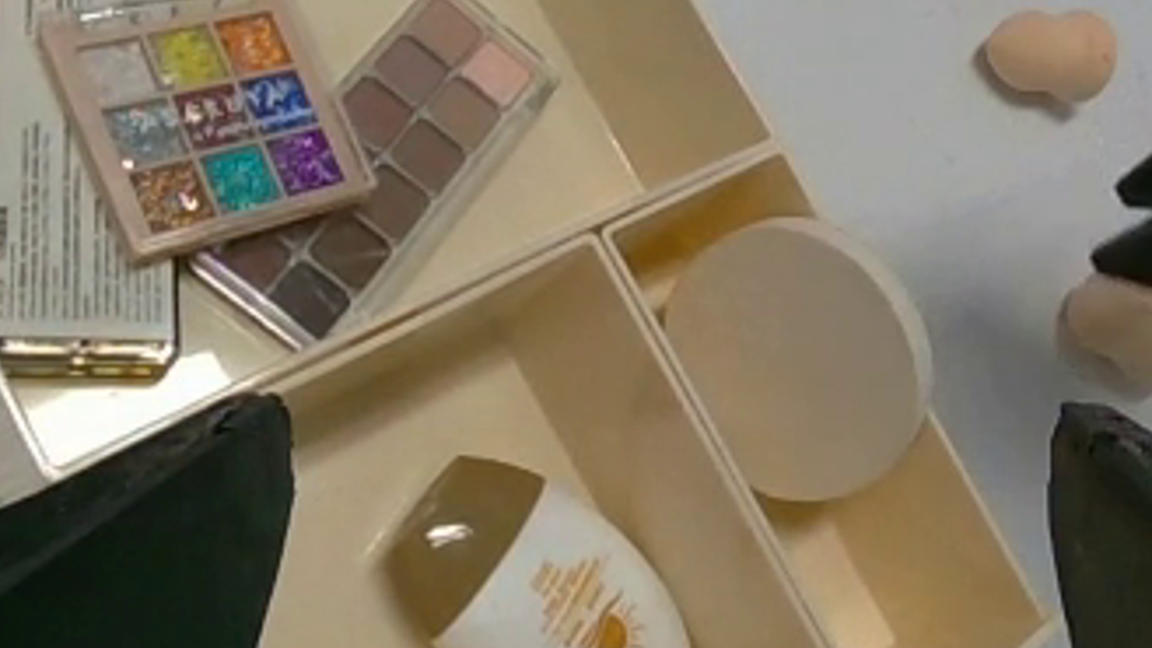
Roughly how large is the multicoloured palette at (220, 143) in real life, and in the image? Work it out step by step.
Actual size ≈ 7.1 cm
Edges: (161, 1), (256, 230)
Apparent size = √((256 − 161)² + (230 − 1)²) = 248 px
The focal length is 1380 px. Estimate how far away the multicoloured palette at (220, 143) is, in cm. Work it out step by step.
Distance from the camera = focal length × actual size / apparent size = 1380 × 7.1 / 248 = 39.5 cm
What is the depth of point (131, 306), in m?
0.357
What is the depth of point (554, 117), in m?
0.460
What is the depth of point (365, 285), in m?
0.399
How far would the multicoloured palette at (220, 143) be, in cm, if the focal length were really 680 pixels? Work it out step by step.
Distance from the camera = focal length × actual size / apparent size = 680 × 7.1 / 248 = 19.5 cm
